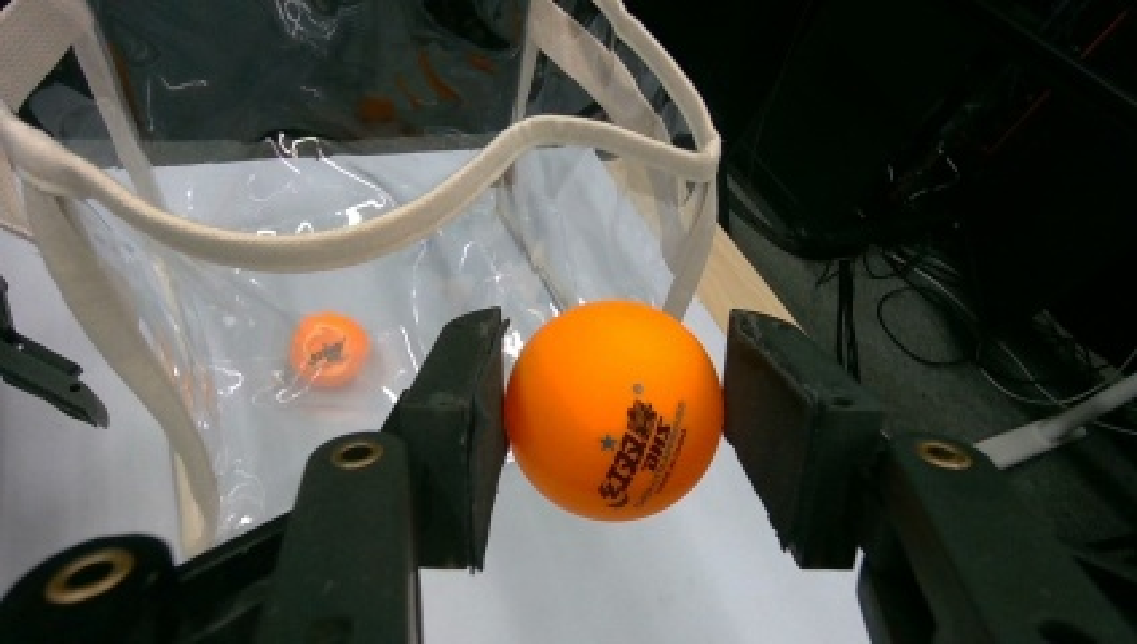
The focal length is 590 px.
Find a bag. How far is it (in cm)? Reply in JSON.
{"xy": [395, 165], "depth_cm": 46.0}
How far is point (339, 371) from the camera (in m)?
0.31
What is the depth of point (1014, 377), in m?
1.48
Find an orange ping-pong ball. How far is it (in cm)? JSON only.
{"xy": [328, 350], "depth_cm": 30.9}
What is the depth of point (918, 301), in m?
1.61
